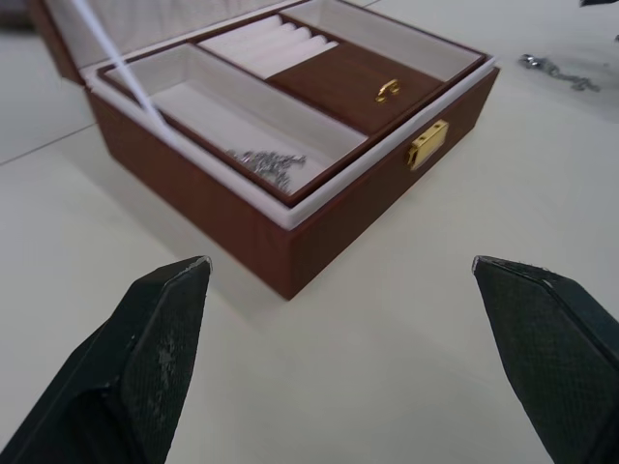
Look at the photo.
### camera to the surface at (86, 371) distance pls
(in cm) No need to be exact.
About 6 cm from the camera.

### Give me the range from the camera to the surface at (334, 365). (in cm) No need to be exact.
18 cm or so.

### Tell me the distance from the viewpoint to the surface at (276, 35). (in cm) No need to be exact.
I'd say 28 cm.

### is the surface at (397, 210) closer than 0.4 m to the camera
Yes.

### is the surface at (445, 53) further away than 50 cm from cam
No.

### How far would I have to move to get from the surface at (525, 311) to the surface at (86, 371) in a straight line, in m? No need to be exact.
0.08 m or so.

